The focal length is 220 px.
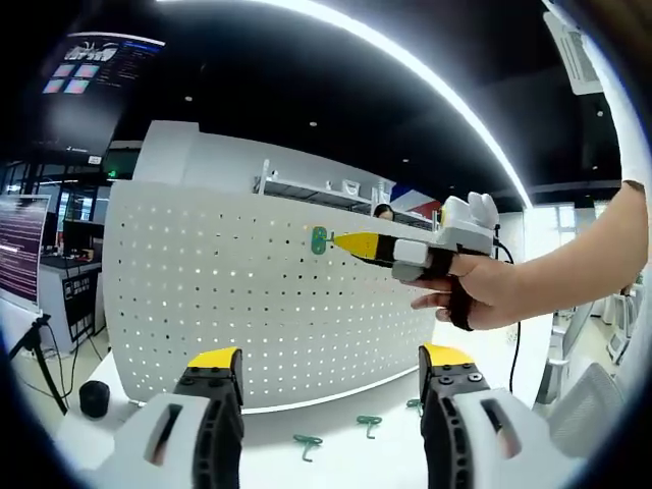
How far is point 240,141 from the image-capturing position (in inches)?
100.81

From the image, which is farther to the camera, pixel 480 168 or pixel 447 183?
pixel 447 183

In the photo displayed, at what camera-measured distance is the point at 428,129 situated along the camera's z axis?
91.22 inches

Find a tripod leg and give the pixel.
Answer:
(40, 357)

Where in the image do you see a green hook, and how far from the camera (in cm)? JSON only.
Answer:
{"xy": [320, 241], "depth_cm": 34.5}

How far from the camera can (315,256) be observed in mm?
342

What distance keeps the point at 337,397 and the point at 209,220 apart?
401 millimetres

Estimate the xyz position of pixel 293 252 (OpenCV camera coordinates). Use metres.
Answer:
(-0.053, 0.005, 0.324)

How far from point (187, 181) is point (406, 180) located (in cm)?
361.1

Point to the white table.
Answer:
(102, 437)

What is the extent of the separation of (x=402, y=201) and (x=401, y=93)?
242.9cm

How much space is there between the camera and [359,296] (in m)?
0.385

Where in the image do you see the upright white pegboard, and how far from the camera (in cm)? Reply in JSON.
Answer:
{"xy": [234, 295], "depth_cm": 28.2}

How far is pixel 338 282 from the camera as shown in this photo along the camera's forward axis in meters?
0.363

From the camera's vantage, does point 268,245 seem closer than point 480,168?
Yes

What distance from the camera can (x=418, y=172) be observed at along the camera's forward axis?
134.55 inches

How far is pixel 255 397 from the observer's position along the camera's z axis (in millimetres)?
289

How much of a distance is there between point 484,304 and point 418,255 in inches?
3.80

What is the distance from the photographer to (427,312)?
1.625 ft

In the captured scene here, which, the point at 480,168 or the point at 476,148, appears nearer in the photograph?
the point at 476,148

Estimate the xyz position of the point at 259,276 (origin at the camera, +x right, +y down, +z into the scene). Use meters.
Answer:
(-0.101, 0.040, 0.299)
